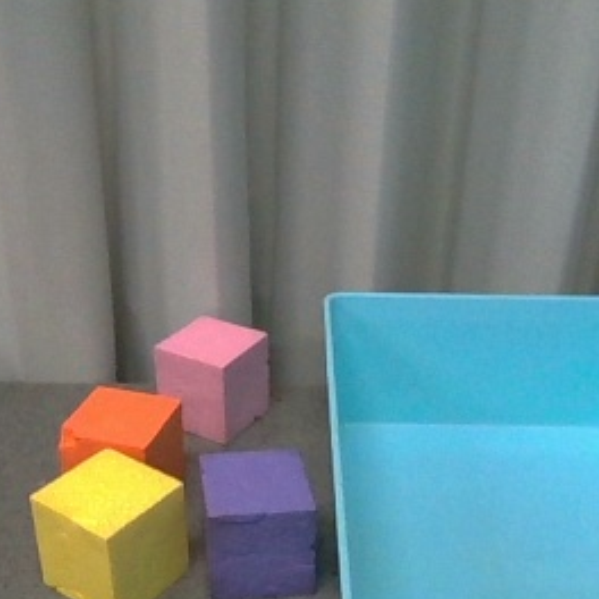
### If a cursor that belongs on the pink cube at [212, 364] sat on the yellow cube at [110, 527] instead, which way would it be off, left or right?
left

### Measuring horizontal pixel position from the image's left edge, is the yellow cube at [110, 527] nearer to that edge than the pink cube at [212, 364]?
yes

